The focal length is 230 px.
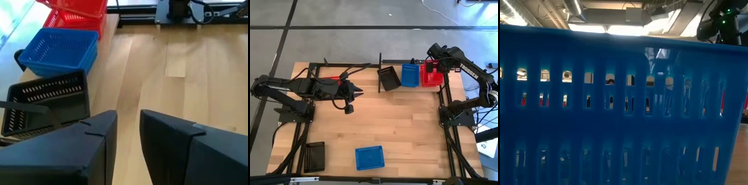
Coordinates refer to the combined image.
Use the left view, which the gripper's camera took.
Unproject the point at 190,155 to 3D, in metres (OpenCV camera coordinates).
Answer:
(0.017, 0.017, 0.064)

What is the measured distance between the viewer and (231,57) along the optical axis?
0.554 meters

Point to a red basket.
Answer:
(80, 20)

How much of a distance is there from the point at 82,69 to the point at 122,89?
121 millimetres

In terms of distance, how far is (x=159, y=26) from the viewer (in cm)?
65.9

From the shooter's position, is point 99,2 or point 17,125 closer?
point 17,125

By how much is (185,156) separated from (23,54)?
0.523 metres

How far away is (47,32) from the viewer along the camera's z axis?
0.570 metres

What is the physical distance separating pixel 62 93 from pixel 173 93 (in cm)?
23.9

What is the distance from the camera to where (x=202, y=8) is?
2.084 ft

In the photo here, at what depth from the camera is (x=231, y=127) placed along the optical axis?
1.472ft

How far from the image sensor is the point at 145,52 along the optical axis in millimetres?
609

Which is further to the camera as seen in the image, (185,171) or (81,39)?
(81,39)

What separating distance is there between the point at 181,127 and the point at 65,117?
0.419 meters

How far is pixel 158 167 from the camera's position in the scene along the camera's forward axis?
0.271 feet

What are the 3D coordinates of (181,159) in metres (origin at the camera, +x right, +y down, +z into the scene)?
(0.016, 0.019, 0.067)

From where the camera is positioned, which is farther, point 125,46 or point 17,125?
point 125,46

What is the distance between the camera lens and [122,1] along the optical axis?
75.3cm
